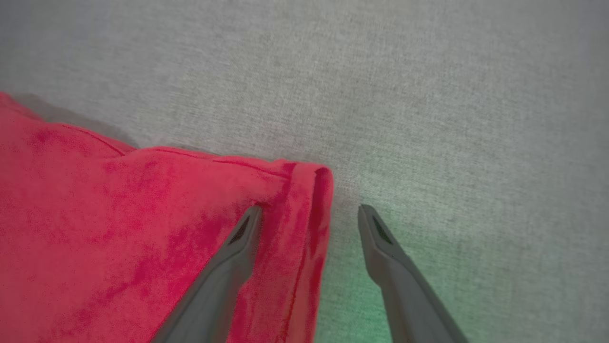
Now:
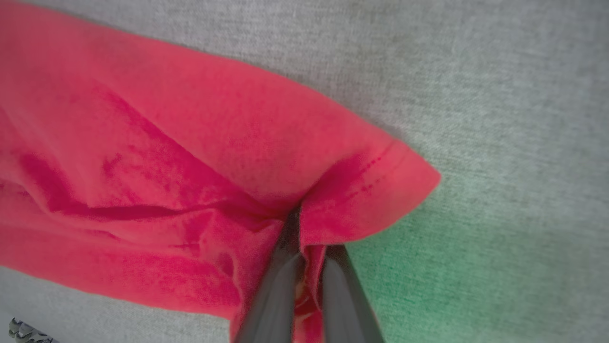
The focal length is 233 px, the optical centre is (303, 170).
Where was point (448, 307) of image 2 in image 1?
out of view
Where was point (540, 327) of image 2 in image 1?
out of view
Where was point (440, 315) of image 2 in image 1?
out of view
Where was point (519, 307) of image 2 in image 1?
out of view
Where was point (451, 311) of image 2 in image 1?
out of view
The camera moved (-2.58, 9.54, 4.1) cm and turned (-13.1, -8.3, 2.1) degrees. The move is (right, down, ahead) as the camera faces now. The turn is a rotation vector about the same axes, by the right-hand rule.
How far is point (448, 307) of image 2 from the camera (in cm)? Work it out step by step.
In image 1: out of view, so can't triangulate
Depth: about 9.0 cm
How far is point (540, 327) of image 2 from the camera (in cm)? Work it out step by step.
In image 1: out of view, so can't triangulate
Depth: about 8.4 cm
